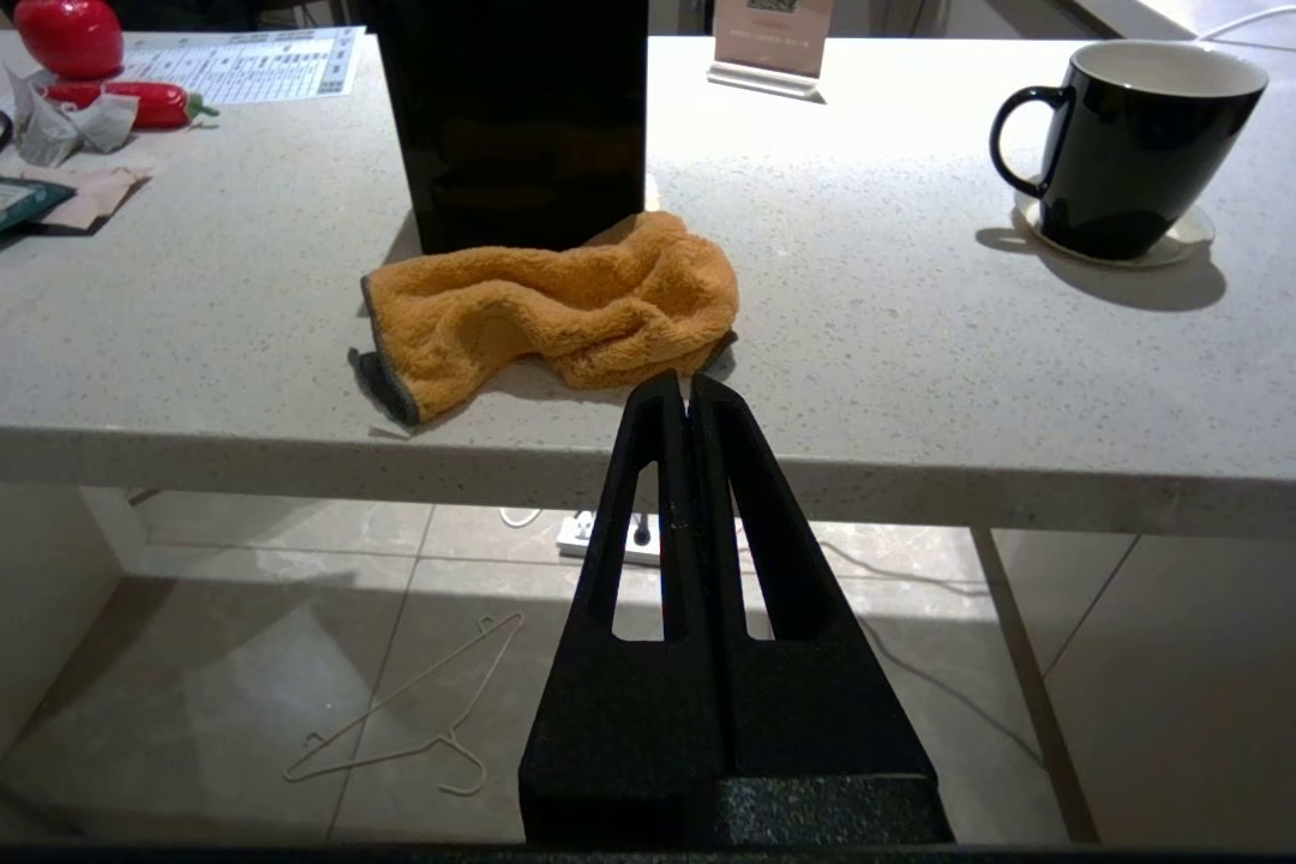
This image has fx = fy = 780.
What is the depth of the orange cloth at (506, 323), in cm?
36.2
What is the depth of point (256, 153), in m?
0.58
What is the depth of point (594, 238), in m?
0.44
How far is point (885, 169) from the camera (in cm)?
55.1
